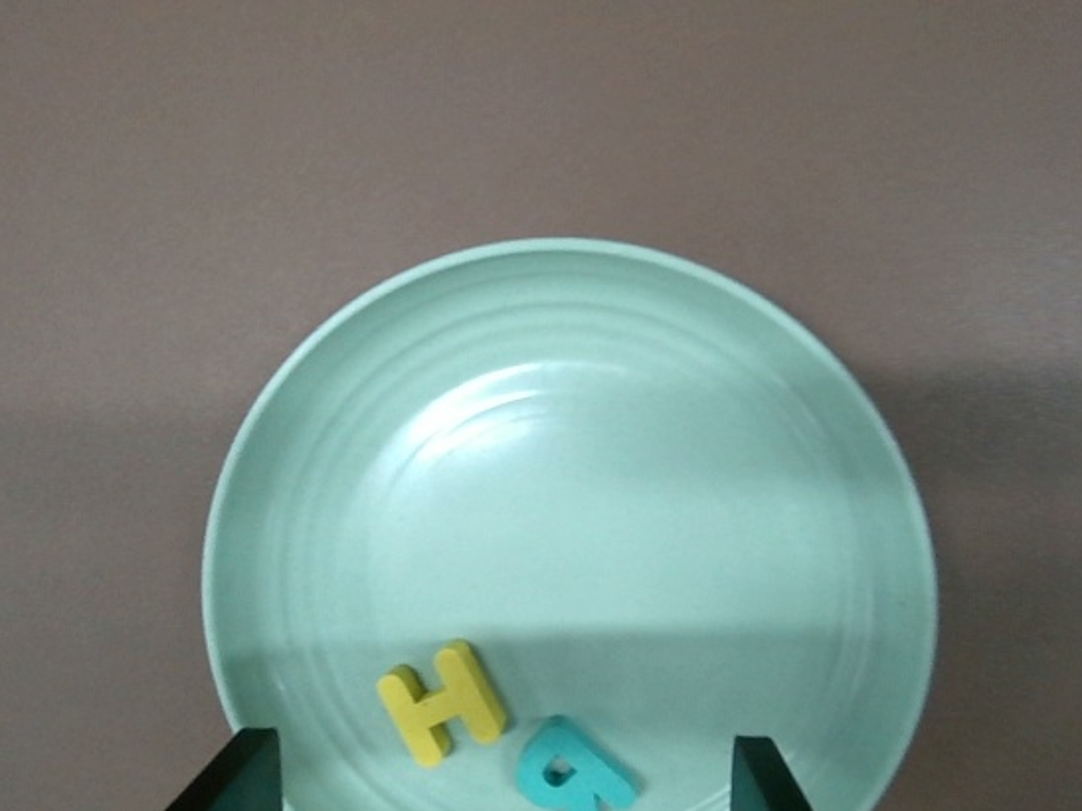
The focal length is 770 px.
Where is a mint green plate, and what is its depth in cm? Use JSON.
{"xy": [574, 455], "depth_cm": 22.5}
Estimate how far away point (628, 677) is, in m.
0.23
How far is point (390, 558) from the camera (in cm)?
23.4
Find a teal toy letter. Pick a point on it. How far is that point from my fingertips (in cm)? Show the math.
Where the fingertips would meet: pixel (508, 773), depth ≈ 16.4 cm
Teal toy letter: pixel (570, 772), depth ≈ 23.2 cm
Forward = object depth − fingertip depth = 23.2 − 16.4 = 6.8 cm
Right of the fingertips ≈ 1.5 cm
Down from the fingertips ≈ 2.5 cm
Total distance = √(forward² + right² + down²) = √(6.8² + 1.5² + 2.5²) = 7.4 cm
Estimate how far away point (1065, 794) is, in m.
0.23
